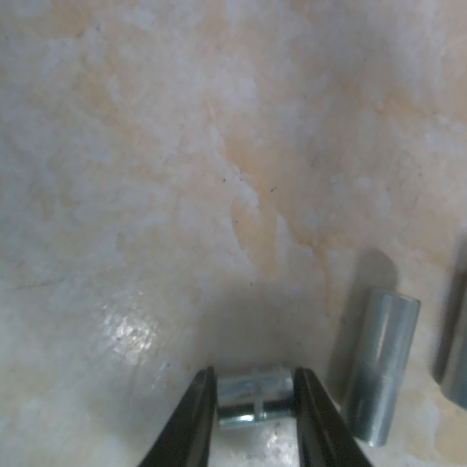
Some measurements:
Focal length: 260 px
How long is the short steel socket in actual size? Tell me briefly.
I'd put the short steel socket at 1.0 inches.
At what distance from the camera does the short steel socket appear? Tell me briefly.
About 3.4 inches from the camera.
